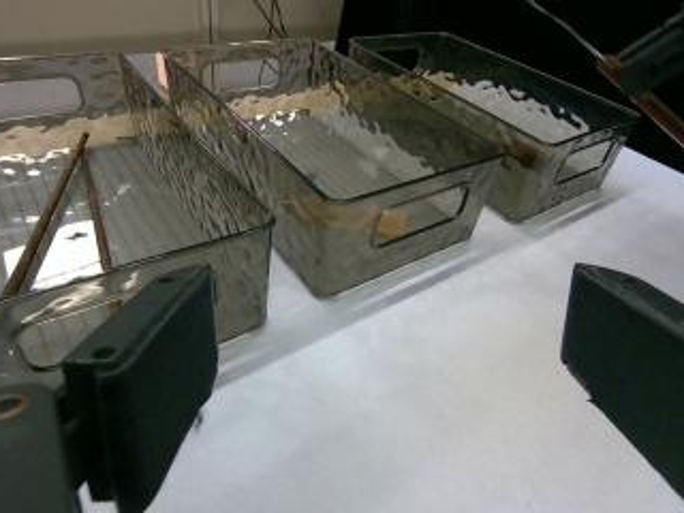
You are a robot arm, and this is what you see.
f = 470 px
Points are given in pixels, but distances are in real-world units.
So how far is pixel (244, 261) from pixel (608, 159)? 0.372 m
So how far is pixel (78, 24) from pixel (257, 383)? 1.260 m
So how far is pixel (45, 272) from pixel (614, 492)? 0.337 m
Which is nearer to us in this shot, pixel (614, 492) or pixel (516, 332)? pixel (614, 492)
